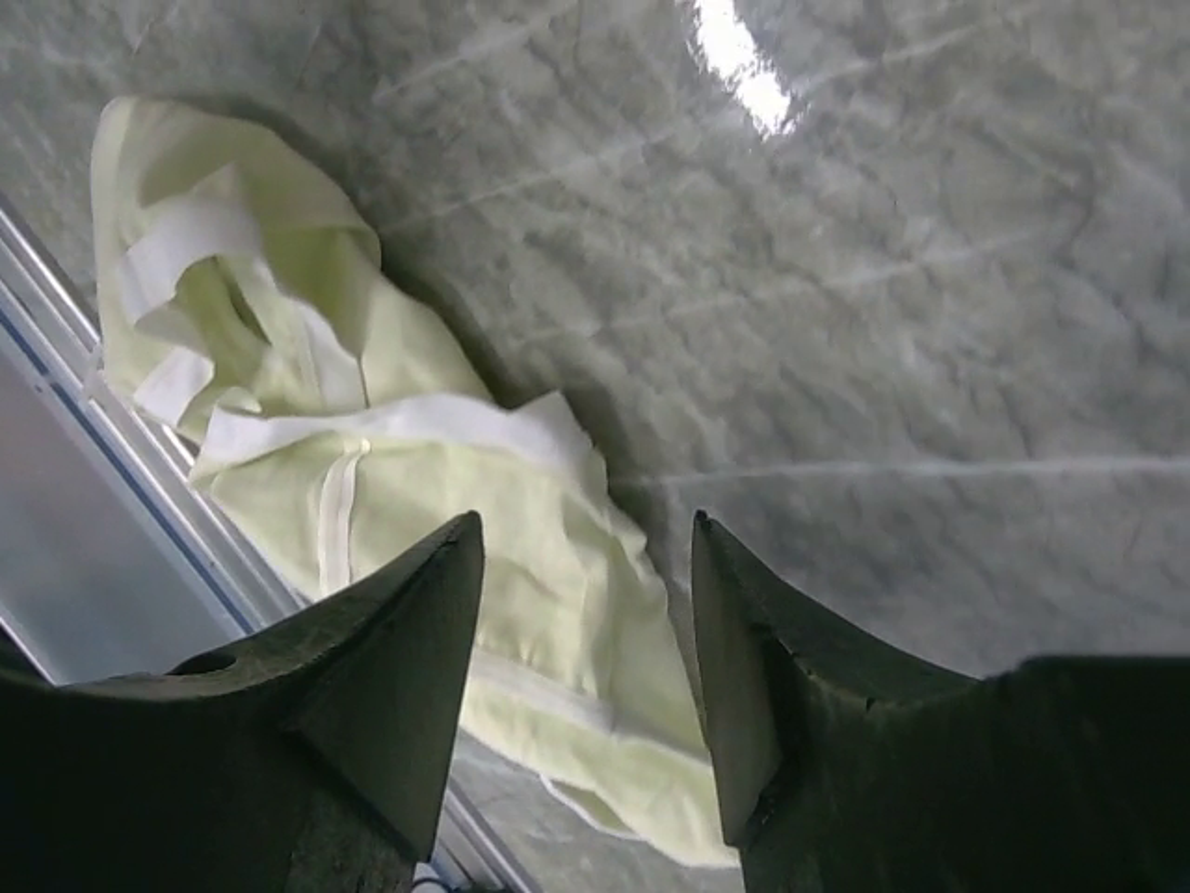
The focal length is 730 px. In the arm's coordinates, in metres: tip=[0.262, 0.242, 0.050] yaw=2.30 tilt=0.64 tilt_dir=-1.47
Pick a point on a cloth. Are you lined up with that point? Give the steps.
Cloth: at (337, 413)
Where the gripper would land if lowered straight down: (667, 455)
Gap right in the image ~ -0.084 m
Gap up in the image ~ 0.000 m
Image right, in the arm's axes = (cos(yaw), sin(yaw)) = (cos(2.30), sin(2.30)) = (-0.666, 0.746)
Image up, in the arm's axes = (-sin(yaw), cos(yaw)) = (-0.746, -0.666)
Move = gap right * image right + gap up * image up = -0.084 * (-0.666, 0.746) + 0.000 * (-0.746, -0.666) = (0.056, -0.063) m
Target = tip + move = (0.262, 0.242) + (0.056, -0.063) = (0.318, 0.179) m
Length of the move = sqrt(0.056**2 + (-0.063)**2) = 0.084 m
Lined up (within 0.02 m)? 0.084 >= 0.02, so no
